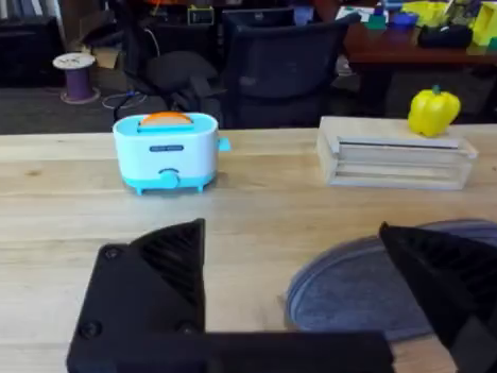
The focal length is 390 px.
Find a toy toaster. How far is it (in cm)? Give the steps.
Location: (170, 143)
Edges: (170, 111), (173, 188)
Size in pixels = sqrt((173 - 170)**2 + (188 - 111)**2) = 77 px
True size ~ 10.2 cm
Distance from the camera = focal length * true size / size in pixels = 390 * 10.2 / 77 = 51.7 cm
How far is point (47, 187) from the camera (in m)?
0.542
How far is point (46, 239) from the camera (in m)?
0.465
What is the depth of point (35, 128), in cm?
230.8
